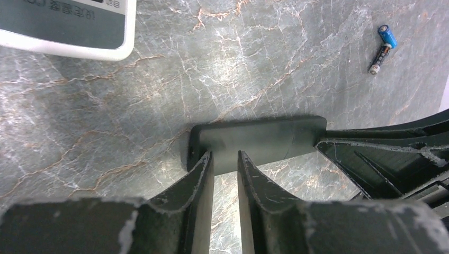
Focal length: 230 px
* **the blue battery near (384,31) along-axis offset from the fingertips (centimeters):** 17.6
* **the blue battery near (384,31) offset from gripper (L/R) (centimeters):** 18.7 to the right
